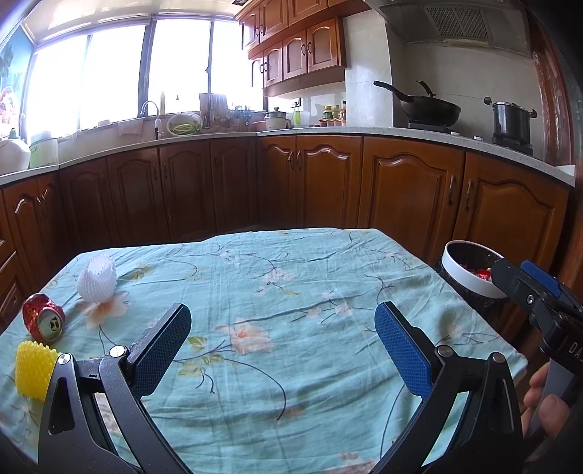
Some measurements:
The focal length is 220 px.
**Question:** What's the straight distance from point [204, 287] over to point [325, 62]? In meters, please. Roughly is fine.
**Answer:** 1.5 meters

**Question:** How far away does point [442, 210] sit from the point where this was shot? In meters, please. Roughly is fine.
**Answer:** 0.7 meters

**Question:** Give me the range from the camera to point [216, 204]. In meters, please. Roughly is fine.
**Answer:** 1.5 meters

